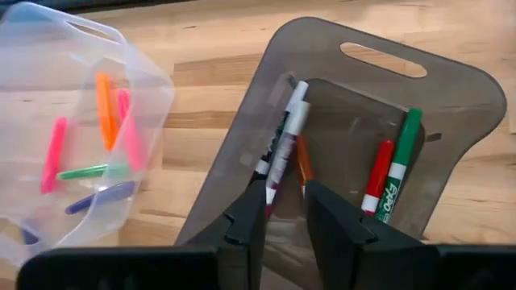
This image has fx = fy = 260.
Measure how far the bin at (355, 130) is from the gripper's fingertips. -> Roughly 14 centimeters.
Does the white-barrelled marker at (284, 140) lie closer than 26 centimeters to the tips of the claw? -> yes
